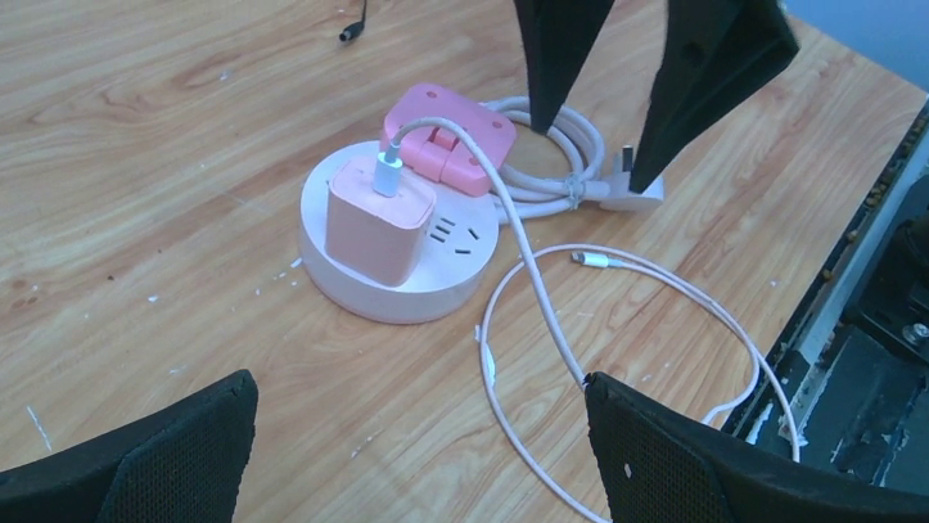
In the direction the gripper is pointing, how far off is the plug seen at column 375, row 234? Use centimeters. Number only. 8.8
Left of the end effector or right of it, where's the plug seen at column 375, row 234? left
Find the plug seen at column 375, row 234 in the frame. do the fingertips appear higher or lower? lower
